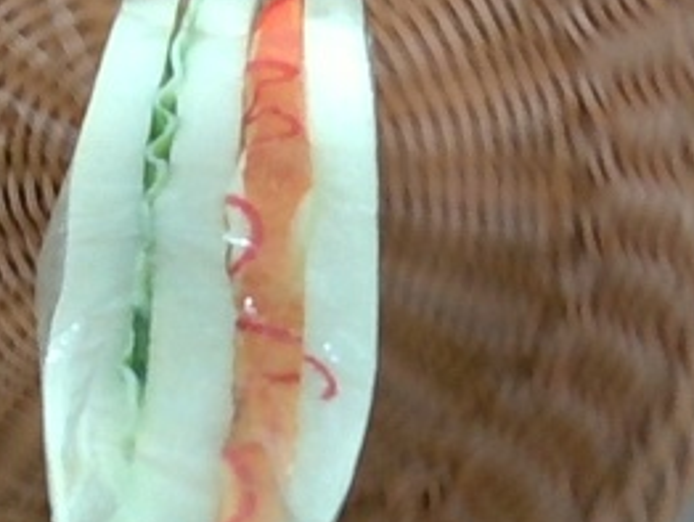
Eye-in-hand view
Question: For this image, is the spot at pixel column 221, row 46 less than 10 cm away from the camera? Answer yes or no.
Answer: no

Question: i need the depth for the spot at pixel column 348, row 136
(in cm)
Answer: 15.7 cm

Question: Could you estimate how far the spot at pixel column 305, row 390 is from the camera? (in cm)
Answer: 14.2 cm

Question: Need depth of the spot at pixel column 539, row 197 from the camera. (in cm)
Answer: 27.1 cm

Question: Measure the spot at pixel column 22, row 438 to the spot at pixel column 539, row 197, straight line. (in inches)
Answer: 6.2 in

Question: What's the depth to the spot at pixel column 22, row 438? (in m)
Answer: 0.287 m

